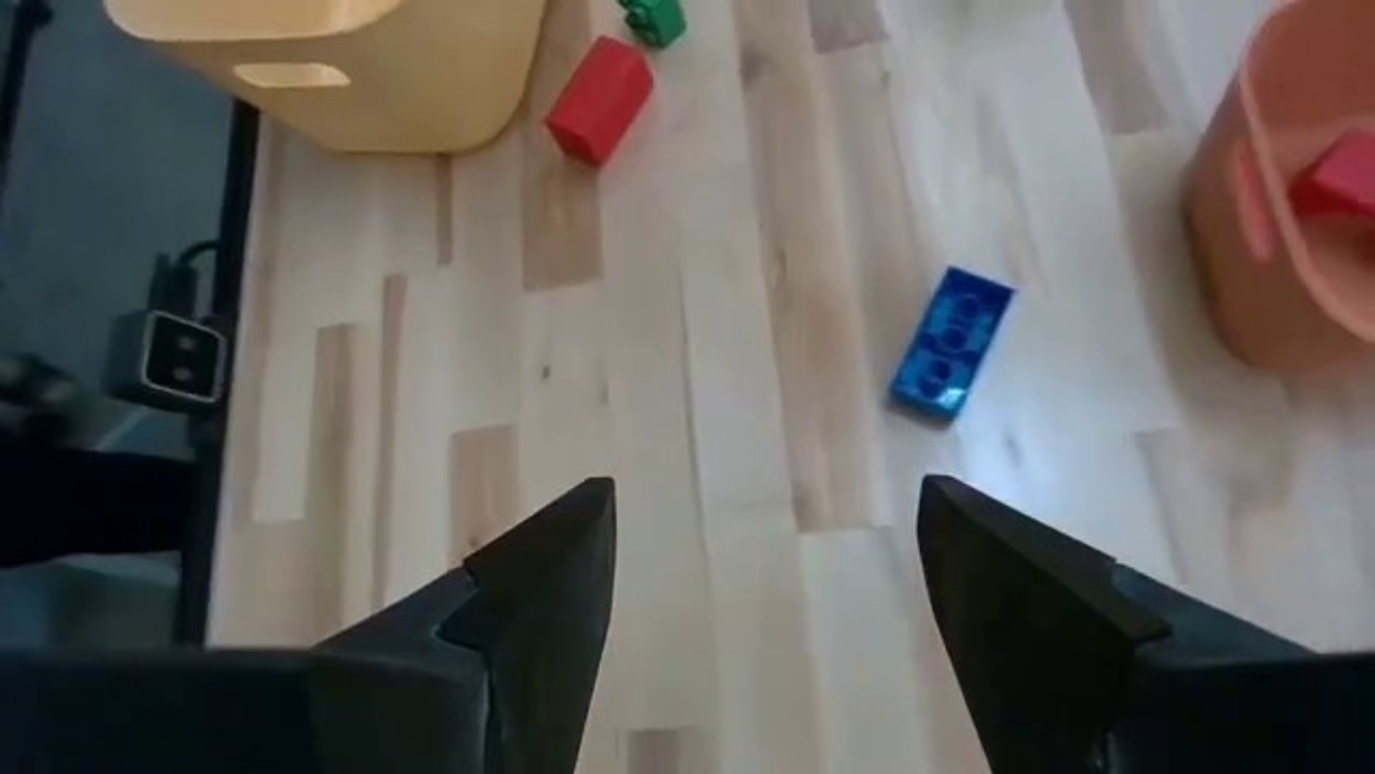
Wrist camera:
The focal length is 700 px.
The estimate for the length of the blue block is 67 millimetres.
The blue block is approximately 30 millimetres in width.
